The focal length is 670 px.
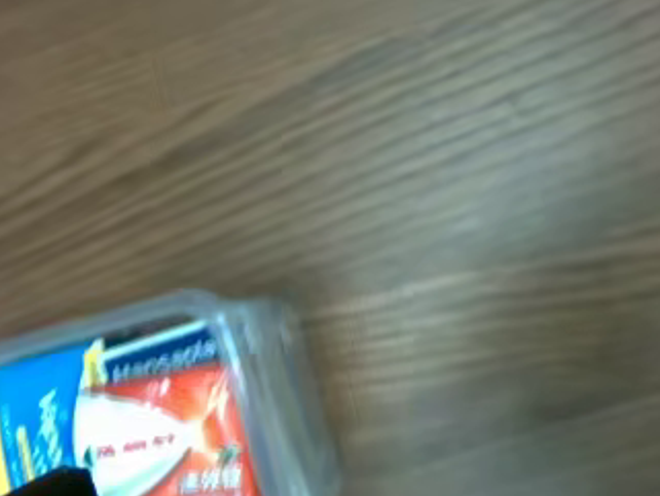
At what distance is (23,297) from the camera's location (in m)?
0.401

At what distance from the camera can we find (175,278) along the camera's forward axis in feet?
1.223

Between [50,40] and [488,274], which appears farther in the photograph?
[50,40]

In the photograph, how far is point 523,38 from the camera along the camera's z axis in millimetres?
314

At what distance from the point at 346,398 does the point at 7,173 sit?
23.2 centimetres

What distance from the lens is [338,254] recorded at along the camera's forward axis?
0.346m

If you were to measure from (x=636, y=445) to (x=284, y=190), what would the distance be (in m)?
0.217

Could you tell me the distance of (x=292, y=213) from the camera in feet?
1.155

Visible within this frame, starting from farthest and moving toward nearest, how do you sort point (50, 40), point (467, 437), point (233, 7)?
point (50, 40) > point (233, 7) > point (467, 437)

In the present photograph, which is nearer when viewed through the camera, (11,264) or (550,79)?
(550,79)

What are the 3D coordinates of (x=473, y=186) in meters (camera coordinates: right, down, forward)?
(0.072, -0.030, 0.324)

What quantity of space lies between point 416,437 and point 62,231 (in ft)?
0.743

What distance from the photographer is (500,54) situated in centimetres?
31.8

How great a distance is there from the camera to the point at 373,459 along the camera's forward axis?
34.4 centimetres

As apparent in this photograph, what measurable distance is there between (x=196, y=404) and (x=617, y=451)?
0.198 metres

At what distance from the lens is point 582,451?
312 mm

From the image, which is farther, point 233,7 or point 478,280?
point 233,7

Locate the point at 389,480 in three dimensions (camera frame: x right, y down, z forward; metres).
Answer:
(0.032, 0.120, 0.342)

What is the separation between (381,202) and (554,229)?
8.7 centimetres

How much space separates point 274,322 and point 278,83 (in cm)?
12.4

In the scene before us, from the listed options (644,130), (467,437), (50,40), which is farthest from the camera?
(50,40)

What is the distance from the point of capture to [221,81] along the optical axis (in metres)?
0.361

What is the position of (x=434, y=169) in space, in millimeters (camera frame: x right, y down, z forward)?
(53, -39, 329)
